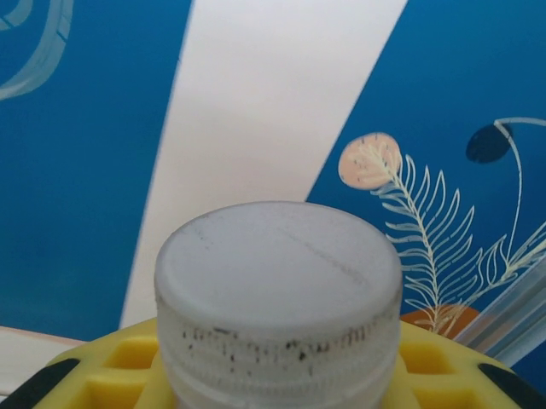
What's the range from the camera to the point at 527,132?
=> 25.9 cm
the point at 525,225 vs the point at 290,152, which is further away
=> the point at 525,225
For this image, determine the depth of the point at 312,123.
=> 24.7 cm
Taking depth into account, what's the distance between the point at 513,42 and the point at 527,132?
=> 7.4 cm
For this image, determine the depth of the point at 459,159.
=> 26.9 cm
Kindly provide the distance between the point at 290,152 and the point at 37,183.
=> 20.1 cm
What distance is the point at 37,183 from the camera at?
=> 26.4 cm
